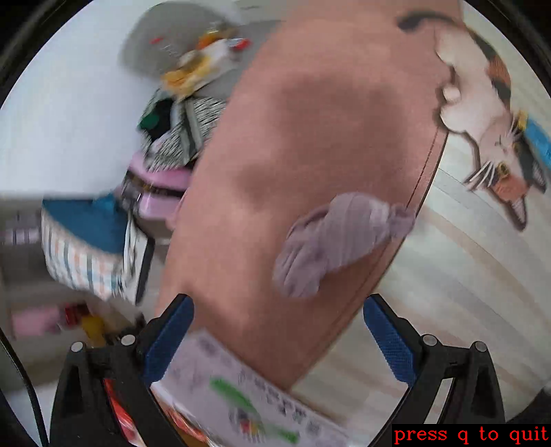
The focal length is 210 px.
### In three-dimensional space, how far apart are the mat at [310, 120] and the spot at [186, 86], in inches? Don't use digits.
Twenty-seven inches.

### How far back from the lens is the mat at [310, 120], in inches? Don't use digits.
Six inches.

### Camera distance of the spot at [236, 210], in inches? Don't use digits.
Eight inches.

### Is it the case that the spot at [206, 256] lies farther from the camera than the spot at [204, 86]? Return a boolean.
False

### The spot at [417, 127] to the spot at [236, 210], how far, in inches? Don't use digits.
Seven inches.

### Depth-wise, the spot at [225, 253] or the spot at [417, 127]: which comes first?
The spot at [417, 127].

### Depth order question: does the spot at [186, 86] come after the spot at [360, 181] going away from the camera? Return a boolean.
True

